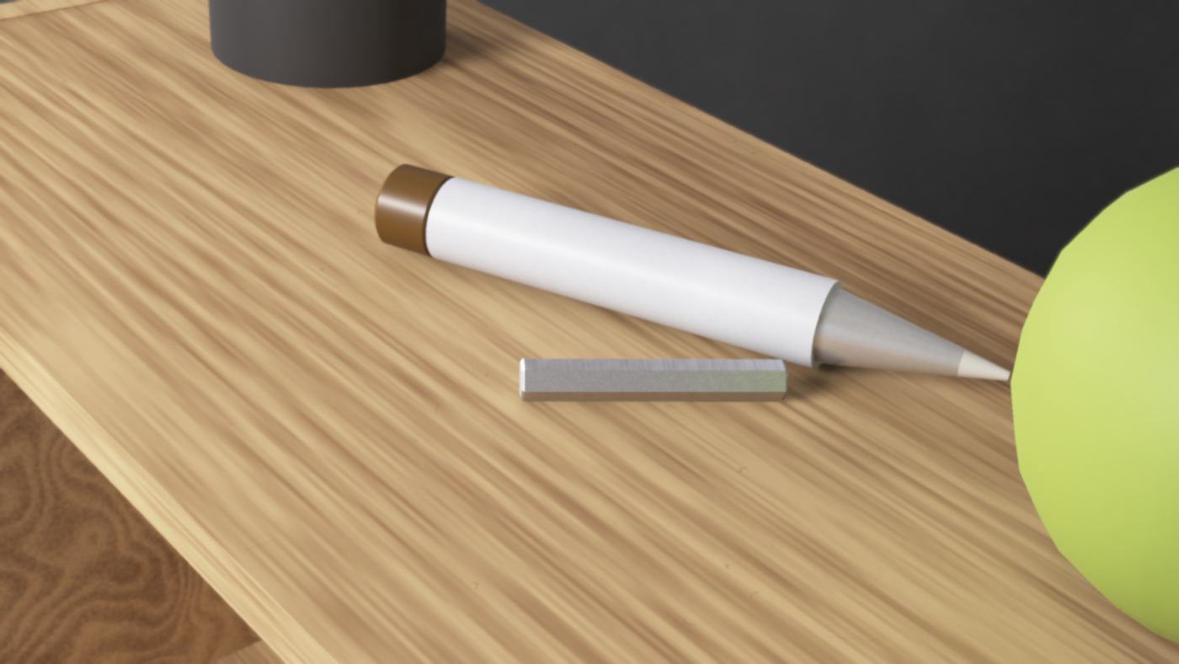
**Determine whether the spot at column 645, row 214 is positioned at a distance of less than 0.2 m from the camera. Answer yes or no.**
no

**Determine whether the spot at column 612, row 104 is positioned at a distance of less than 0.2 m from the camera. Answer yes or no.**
no

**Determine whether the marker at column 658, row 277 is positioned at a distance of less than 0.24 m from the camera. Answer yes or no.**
no

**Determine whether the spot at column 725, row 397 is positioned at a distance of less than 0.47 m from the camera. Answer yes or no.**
yes

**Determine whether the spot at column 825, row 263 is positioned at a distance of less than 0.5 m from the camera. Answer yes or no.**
yes

